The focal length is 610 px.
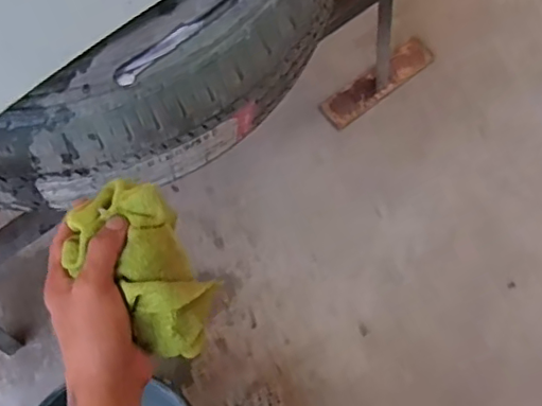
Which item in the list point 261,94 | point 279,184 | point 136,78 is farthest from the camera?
point 279,184

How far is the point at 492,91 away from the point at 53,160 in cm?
130.9

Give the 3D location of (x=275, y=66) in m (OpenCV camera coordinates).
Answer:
(0.002, -0.145, 0.659)

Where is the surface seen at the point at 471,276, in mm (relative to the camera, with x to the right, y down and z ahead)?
(441, 165, 1417)

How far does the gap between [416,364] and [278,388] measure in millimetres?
299

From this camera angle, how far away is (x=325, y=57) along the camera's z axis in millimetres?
1521

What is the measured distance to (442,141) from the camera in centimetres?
154.6

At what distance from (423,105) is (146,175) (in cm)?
105.2

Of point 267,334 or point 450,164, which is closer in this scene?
point 267,334

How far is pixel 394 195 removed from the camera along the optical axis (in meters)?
1.460

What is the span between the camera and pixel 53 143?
22.71 inches

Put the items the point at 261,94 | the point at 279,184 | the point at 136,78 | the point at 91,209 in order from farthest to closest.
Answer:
the point at 279,184 > the point at 261,94 > the point at 136,78 > the point at 91,209

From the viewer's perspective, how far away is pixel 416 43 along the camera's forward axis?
159.4 centimetres

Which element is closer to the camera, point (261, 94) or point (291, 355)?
point (261, 94)

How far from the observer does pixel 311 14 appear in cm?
67.3

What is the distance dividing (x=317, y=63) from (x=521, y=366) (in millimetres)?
815

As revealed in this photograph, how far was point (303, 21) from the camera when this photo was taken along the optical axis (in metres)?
0.664

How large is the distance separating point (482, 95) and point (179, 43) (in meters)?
1.201

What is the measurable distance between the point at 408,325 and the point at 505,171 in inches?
18.80

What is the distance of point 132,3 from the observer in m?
0.584

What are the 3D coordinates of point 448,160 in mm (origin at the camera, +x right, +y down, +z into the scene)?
(421, -102, 1534)

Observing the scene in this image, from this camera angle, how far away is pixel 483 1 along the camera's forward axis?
164.4cm

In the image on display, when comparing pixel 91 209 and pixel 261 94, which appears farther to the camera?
pixel 261 94
